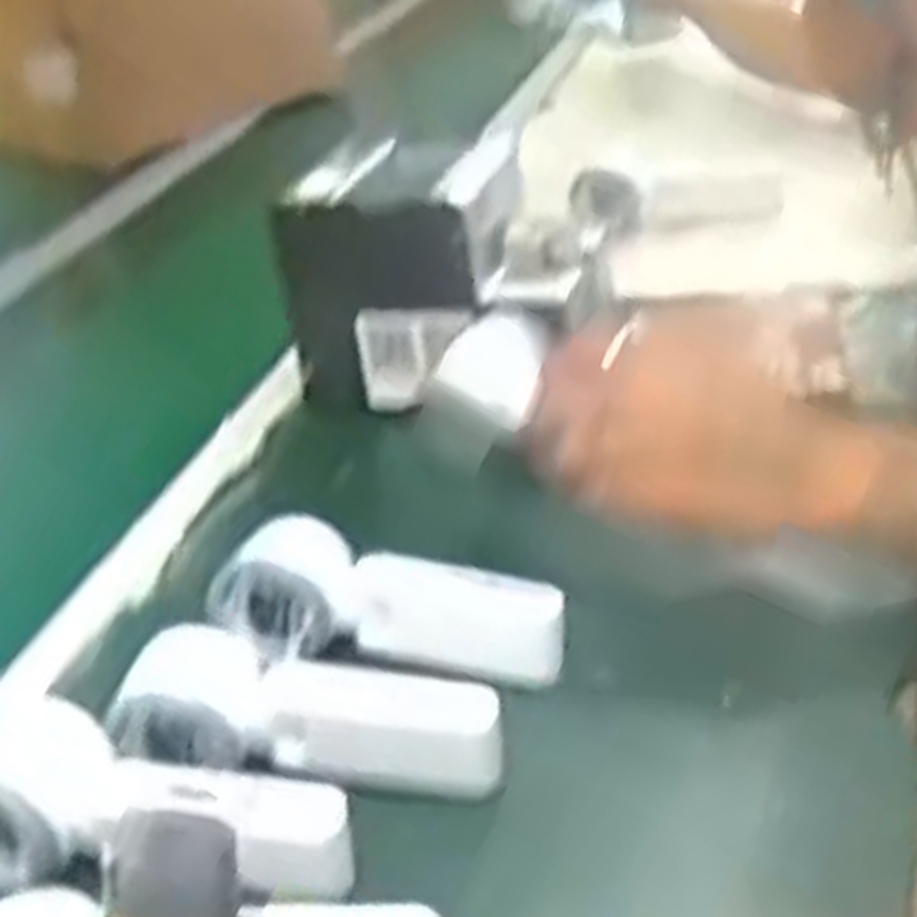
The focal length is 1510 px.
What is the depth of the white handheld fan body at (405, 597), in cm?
70.1
